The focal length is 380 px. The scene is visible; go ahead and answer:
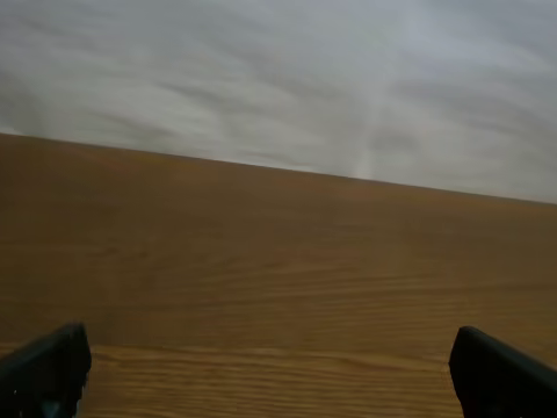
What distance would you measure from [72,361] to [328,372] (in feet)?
0.833

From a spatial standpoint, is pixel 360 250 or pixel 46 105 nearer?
pixel 360 250

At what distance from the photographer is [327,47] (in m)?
0.568

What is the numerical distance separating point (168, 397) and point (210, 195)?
0.306 m

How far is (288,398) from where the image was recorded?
0.278 m

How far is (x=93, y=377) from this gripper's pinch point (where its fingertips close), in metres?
0.226

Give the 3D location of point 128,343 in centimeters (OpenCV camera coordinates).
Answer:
(-11.9, 10.6, 29.2)

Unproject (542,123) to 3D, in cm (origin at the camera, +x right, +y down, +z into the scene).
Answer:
(46.6, -15.1, 67.5)

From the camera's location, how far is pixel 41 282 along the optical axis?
0.329 metres

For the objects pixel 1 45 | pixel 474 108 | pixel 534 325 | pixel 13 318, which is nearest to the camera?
pixel 13 318

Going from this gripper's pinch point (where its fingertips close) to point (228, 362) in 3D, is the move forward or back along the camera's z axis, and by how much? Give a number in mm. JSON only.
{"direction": "forward", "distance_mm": 199}

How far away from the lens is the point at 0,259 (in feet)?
1.126

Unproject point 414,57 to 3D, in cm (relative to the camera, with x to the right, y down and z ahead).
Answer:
(21.2, -23.5, 59.0)

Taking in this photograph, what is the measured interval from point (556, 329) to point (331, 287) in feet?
0.813

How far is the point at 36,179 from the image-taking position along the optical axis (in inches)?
18.74

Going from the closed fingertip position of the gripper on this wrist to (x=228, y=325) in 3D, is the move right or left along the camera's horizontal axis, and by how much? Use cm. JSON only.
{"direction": "left", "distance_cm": 4.1}

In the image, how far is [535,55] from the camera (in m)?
0.610

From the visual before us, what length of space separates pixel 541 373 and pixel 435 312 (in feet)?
1.161

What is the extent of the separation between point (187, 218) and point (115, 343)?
19.7cm

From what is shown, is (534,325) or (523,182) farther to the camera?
(523,182)

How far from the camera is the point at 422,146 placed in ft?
2.196

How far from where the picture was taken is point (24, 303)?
1.002 feet

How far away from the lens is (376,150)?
0.663m

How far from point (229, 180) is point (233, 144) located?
0.080 m

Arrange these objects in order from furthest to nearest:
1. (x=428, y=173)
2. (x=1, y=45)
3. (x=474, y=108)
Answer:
(x=428, y=173), (x=474, y=108), (x=1, y=45)

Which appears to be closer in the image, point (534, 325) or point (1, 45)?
point (534, 325)

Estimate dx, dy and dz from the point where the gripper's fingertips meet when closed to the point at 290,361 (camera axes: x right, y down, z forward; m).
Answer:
(0.013, 0.089, 0.212)
